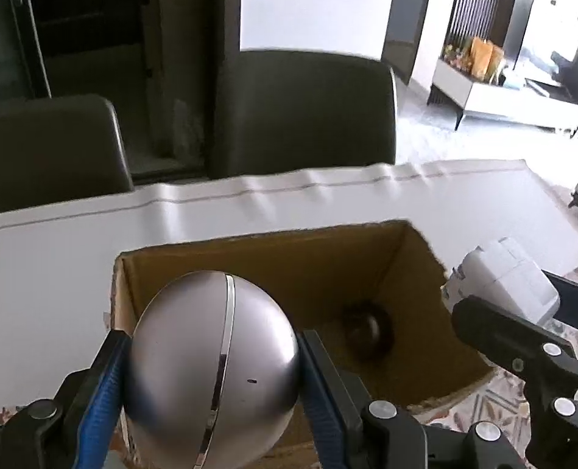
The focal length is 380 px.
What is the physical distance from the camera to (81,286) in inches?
14.99

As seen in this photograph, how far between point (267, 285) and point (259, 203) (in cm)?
23.1

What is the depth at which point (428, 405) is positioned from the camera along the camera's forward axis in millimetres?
197

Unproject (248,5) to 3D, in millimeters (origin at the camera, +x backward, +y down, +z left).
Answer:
(-1093, -772, 101)

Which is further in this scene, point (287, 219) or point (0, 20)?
point (0, 20)

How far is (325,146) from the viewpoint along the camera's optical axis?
2.437 ft

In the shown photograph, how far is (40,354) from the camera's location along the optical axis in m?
0.314

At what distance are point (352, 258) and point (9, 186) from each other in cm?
50.8

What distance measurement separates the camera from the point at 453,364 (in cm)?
25.8

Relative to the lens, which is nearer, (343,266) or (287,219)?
(343,266)

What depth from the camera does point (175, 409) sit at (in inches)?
3.38

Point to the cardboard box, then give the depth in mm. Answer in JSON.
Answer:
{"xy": [417, 257], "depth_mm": 299}

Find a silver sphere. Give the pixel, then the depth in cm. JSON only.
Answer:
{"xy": [213, 373], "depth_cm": 9.0}

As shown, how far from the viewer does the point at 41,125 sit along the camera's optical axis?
1.464 ft

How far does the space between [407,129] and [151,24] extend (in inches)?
66.89

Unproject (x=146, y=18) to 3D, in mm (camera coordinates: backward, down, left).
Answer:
(-1202, -850, 508)

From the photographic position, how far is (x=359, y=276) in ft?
1.097

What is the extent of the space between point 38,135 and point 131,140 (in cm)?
142.7

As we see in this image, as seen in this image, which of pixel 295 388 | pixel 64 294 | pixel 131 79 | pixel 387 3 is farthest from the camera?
pixel 131 79
